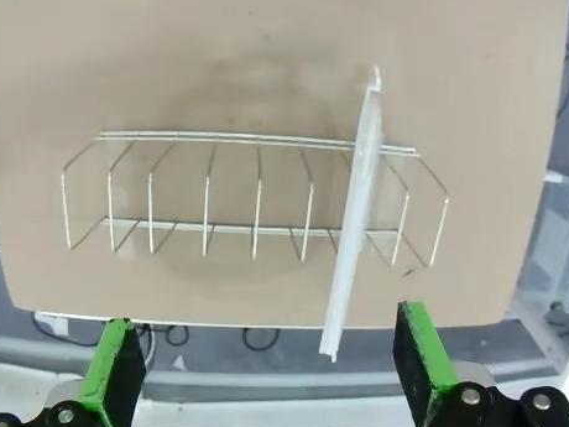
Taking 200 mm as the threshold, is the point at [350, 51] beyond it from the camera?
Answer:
Yes.
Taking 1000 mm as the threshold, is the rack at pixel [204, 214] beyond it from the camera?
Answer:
No.
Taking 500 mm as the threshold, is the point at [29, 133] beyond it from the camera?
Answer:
No.
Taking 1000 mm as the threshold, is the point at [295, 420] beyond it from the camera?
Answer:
Yes.
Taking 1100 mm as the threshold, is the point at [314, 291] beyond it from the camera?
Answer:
No.
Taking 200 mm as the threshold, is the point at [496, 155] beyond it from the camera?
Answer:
Yes.
